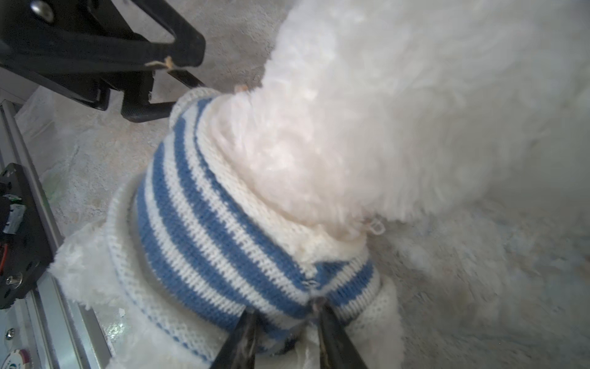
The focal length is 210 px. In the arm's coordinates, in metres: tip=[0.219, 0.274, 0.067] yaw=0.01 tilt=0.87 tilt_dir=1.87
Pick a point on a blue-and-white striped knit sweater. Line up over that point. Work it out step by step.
Blue-and-white striped knit sweater: pixel (216, 260)
Spot straight below the gripper: (281, 317)
Gap right in the image ~ -0.016 m
Gap up in the image ~ 0.021 m
Image right, in the arm's axes = (cos(yaw), sin(yaw)) = (cos(0.01), sin(0.01)) = (1.000, 0.010)
Image up, in the arm's axes = (-sin(yaw), cos(yaw)) = (-0.010, 1.000)
Move = gap right * image right + gap up * image up = -0.016 * (1.000, 0.010) + 0.021 * (-0.010, 1.000) = (-0.016, 0.021) m
New position = tip + move = (0.219, 0.274) + (-0.016, 0.021) = (0.203, 0.295) m
Distance to move = sqrt((-0.016)**2 + 0.021**2) = 0.026 m
Lined up already (within 0.02 m)? 0.026 >= 0.02, so no
